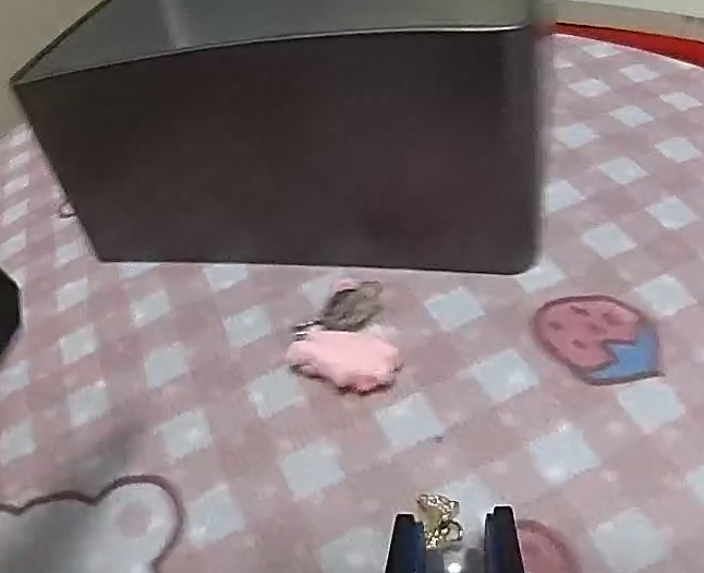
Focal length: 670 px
1. i need the depth for the spot at pixel (534, 105)
Answer in centimetres. Roughly is fine.
14 centimetres
2. Estimate the distance between the camera and the spot at pixel (374, 355). Answer in centimetres. Roughly is fine.
15 centimetres
3. For this photo, is the spot at pixel (143, 40) or the spot at pixel (693, 463) closer to the camera?
The spot at pixel (693, 463)
